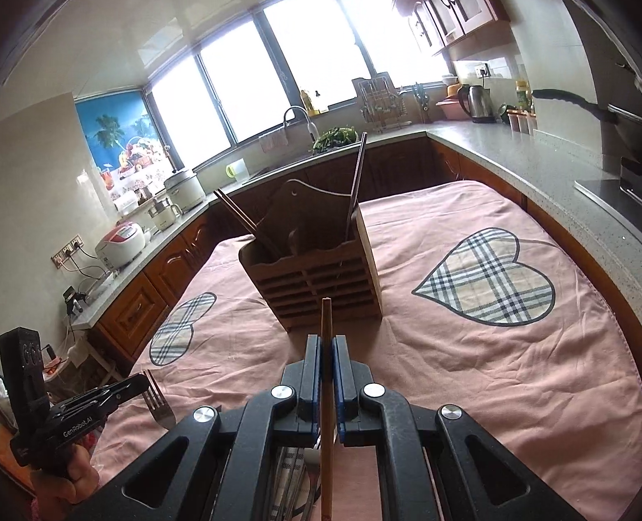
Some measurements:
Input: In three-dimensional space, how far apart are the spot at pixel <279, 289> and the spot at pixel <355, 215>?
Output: around 5.2 inches
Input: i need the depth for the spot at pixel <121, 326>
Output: around 33.4 inches
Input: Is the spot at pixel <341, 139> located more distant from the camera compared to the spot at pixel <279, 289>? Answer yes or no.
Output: yes
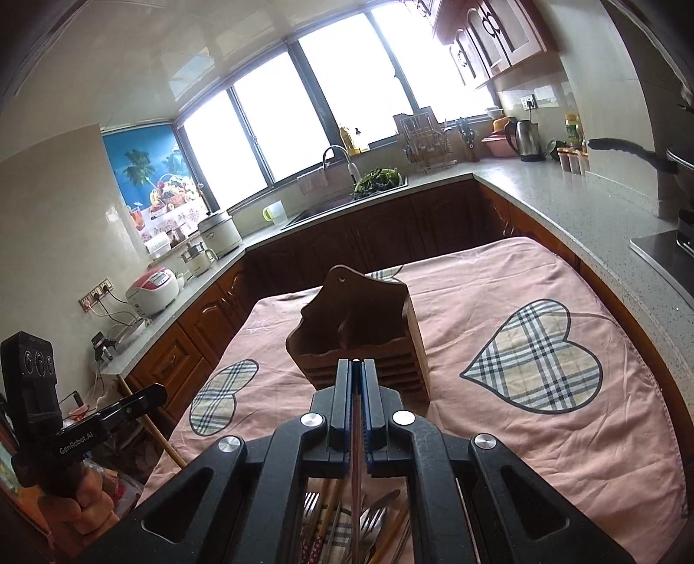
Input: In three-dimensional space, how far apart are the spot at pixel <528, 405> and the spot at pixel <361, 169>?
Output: around 71.7 inches
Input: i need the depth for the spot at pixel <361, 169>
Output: around 68.5 inches
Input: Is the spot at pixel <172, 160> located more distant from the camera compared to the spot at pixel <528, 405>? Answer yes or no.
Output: yes
